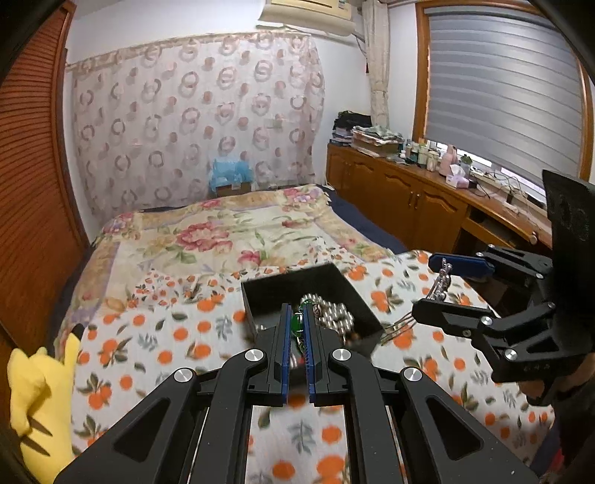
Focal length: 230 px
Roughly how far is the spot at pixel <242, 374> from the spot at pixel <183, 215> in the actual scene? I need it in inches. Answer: roughly 51.0 in
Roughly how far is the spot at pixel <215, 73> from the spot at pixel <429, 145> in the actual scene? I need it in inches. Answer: roughly 75.6 in
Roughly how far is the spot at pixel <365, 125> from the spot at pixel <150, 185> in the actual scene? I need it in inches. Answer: roughly 80.1 in
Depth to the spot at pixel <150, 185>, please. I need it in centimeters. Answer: Estimated at 162.9 cm.
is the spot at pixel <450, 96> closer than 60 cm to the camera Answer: no
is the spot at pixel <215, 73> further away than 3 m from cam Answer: no
